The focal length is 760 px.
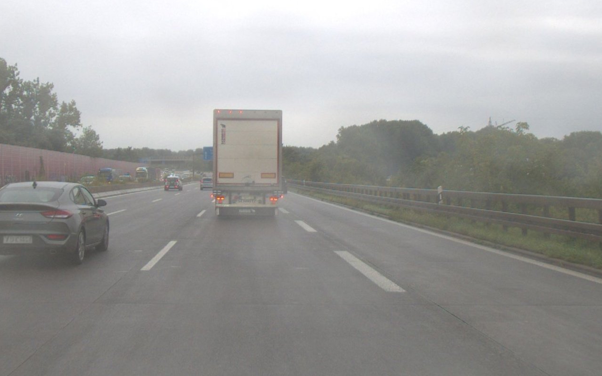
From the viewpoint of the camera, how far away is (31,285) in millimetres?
10927

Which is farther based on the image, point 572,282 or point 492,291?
point 572,282

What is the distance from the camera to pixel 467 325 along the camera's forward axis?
27.2ft

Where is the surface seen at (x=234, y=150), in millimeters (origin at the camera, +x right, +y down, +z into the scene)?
(-2403, -1295, 27657)

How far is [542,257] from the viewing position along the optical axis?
15.7 metres

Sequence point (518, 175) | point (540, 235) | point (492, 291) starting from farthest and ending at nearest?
1. point (518, 175)
2. point (540, 235)
3. point (492, 291)

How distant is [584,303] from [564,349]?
116 inches

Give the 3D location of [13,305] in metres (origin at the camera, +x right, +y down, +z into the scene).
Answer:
(-3.50, 1.37, 9.17)

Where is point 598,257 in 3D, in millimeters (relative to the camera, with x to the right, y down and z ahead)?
(5152, 1136, 13592)

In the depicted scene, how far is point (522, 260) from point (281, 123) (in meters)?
14.3

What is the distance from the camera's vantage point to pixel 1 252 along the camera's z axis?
1094 cm

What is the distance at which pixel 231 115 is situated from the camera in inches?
1085

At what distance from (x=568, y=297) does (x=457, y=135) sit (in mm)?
28373

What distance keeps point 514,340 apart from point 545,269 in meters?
6.42

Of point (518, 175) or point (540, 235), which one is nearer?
point (540, 235)

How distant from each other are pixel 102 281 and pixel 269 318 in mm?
3765

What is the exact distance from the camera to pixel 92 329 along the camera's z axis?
7648mm

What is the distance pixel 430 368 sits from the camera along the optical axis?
21.0 ft

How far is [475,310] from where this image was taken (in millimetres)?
9097

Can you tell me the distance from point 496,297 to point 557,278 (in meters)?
2.71

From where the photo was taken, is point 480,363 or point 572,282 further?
point 572,282

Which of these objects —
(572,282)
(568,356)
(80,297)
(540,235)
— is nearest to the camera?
(568,356)

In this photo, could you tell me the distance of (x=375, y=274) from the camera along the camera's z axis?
41.3 ft
